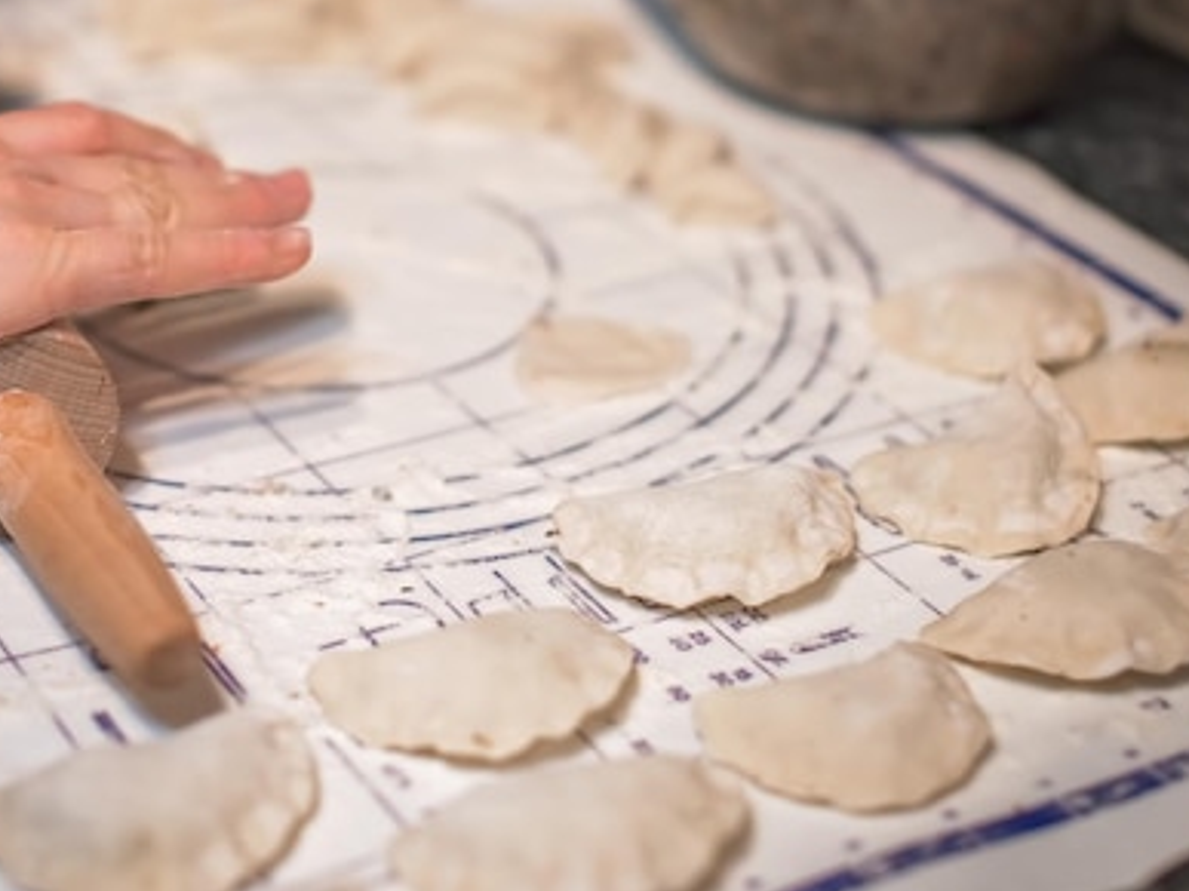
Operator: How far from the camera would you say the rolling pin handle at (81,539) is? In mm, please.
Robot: Somewhere near 878 millimetres.
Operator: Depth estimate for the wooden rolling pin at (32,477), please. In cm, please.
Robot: It's about 89.9 centimetres away.
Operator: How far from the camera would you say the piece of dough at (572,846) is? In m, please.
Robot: 0.815 metres or so.
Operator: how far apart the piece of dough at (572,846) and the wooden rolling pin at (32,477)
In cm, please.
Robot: About 18.7 centimetres apart.
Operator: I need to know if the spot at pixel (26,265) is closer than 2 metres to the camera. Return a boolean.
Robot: true
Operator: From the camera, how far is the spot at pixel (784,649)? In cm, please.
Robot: Its depth is about 90.5 centimetres.
